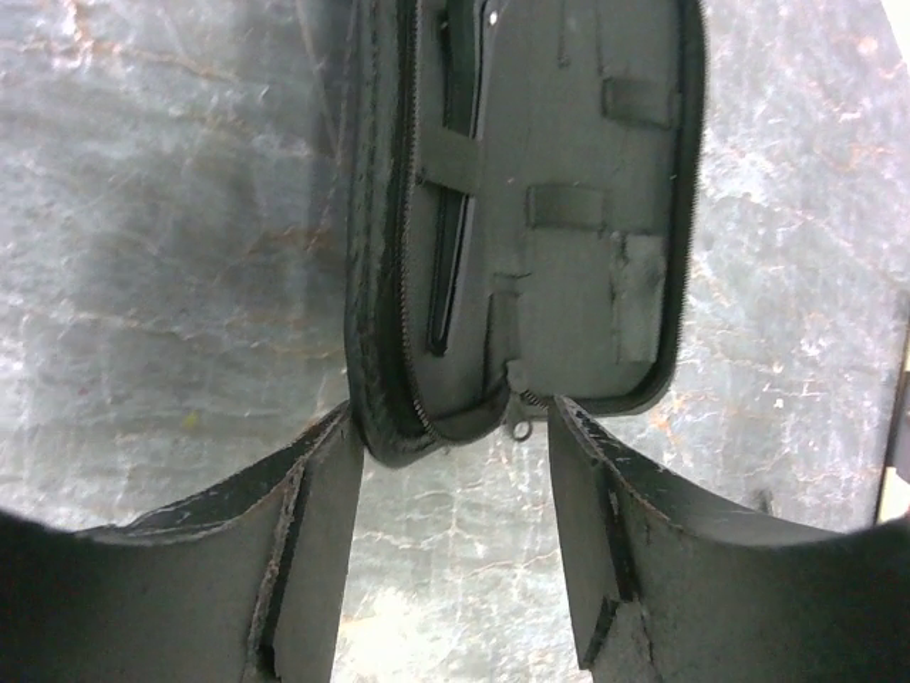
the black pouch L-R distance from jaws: 27 millimeters right.
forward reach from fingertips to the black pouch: 118 millimeters.
